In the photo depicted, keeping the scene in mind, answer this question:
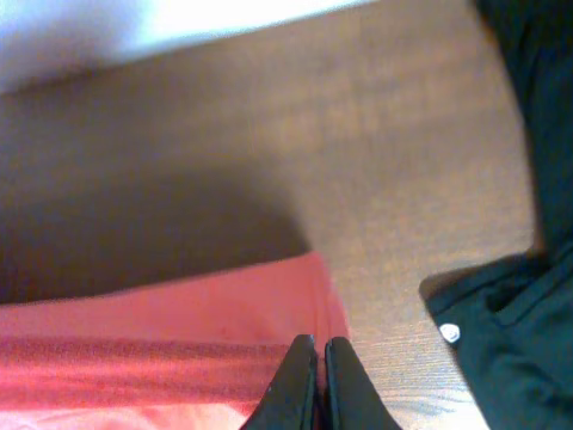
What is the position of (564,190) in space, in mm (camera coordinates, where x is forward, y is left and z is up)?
(325, -249, 22)

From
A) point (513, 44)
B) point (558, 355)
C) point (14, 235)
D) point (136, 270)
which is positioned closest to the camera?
point (558, 355)

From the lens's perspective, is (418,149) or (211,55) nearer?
(418,149)

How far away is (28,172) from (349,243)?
38.0cm

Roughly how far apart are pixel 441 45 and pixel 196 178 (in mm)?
287

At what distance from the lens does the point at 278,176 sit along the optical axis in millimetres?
401

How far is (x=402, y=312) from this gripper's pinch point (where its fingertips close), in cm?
28.7

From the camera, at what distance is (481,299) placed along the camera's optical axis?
0.332m

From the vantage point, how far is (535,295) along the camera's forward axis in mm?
313

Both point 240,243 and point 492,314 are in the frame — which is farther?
point 240,243

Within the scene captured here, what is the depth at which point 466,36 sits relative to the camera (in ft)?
1.216

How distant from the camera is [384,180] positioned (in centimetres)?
37.4

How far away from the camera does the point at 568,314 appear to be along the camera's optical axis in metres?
0.304

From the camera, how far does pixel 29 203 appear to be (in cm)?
46.7

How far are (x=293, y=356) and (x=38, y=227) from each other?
47.3 cm

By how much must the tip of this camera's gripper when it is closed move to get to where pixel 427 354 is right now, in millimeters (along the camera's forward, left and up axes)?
(252, -123, -94)

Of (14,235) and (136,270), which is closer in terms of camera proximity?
(136,270)

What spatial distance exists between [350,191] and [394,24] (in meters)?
0.180

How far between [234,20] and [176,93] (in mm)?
101

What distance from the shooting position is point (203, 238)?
41.2cm

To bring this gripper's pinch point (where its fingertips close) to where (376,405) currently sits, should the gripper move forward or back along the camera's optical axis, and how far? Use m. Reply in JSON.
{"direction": "back", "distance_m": 0.034}

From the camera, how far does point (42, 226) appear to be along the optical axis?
460mm

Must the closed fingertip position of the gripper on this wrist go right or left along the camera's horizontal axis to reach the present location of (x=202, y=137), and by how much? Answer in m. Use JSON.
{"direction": "left", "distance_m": 0.098}

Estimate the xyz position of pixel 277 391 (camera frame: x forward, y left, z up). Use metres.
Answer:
(0.066, 0.001, -0.030)

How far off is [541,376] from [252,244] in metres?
0.289

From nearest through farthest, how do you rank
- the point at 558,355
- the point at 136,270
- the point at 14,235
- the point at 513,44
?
the point at 558,355
the point at 513,44
the point at 136,270
the point at 14,235

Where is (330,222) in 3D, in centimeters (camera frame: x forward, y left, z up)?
(38.3, -4.4, -0.8)
